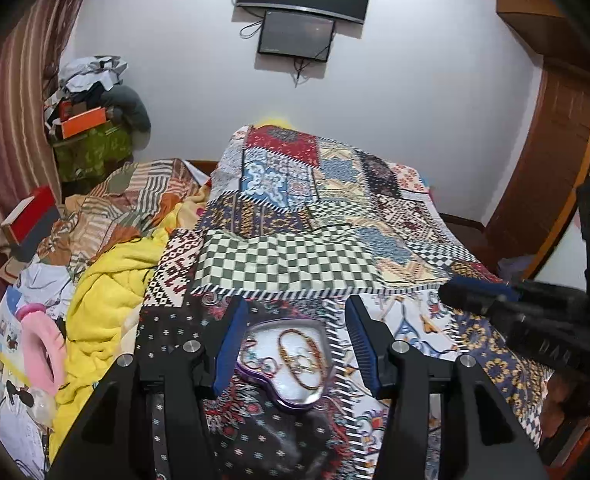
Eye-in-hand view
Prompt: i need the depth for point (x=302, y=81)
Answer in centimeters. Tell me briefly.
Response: The camera is separated from point (x=302, y=81) by 117.9 centimetres.

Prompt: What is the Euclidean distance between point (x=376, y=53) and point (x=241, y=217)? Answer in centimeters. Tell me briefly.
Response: As the crow flies, point (x=376, y=53) to point (x=241, y=217) is 135.4 centimetres.

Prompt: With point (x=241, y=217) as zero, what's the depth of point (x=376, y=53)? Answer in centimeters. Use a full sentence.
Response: Subtracting the depth of point (x=241, y=217) from that of point (x=376, y=53) gives 54.9 centimetres.

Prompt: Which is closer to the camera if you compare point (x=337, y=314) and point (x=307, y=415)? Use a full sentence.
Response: When point (x=337, y=314) and point (x=307, y=415) are compared by distance to the camera, the closer is point (x=307, y=415).

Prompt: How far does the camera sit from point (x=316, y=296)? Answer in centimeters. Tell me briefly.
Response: Measured from the camera, point (x=316, y=296) is 29.5 centimetres away.

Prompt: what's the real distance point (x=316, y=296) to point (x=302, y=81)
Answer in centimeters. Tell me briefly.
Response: The distance of point (x=316, y=296) from point (x=302, y=81) is about 134.0 centimetres.

